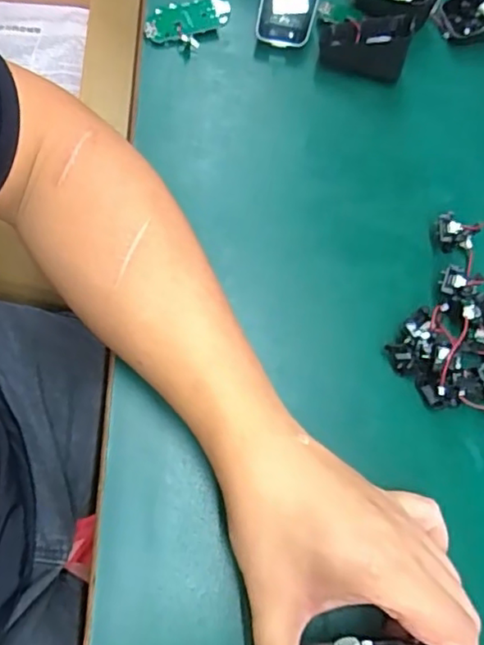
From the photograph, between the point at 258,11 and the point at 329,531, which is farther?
the point at 258,11

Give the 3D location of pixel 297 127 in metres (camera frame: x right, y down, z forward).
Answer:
(0.041, -0.154, 0.451)

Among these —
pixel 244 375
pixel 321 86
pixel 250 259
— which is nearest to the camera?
pixel 244 375

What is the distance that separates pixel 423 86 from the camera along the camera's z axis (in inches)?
18.82

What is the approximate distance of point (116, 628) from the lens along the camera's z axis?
14.05 inches

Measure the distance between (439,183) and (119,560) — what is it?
1.123 ft

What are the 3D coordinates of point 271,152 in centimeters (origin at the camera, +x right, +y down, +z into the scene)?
(2.0, -13.3, 44.3)

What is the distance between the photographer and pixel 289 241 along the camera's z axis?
429 millimetres

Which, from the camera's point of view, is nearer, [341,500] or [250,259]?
[341,500]

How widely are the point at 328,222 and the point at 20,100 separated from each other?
232mm

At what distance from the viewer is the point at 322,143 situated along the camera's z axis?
450mm

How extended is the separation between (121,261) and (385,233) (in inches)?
7.95

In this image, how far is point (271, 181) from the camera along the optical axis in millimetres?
437

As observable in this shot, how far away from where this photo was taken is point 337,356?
41.0 centimetres

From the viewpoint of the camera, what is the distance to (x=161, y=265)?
0.341 meters

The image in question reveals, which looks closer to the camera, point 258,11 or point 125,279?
point 125,279

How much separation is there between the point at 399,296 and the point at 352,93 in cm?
17.3

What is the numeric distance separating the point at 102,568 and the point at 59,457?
0.163 meters

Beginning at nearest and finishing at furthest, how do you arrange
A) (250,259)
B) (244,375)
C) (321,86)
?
(244,375), (250,259), (321,86)

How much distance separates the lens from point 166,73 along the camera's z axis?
0.463m

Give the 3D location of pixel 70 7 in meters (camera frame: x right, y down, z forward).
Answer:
(-0.222, -0.409, 0.686)

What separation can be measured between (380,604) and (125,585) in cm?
14.5

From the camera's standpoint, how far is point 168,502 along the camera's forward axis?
371 millimetres
